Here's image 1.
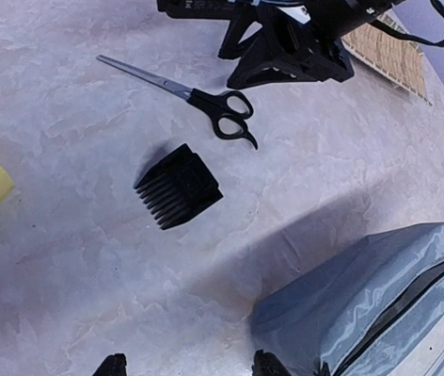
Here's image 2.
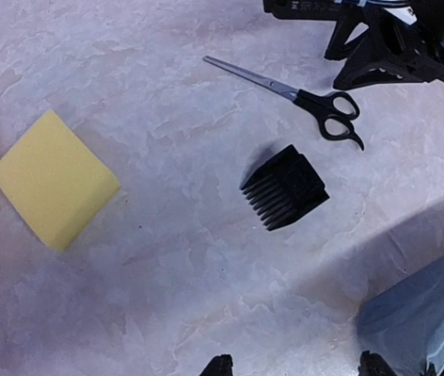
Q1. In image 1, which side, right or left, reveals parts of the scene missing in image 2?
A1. right

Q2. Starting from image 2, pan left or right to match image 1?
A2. right

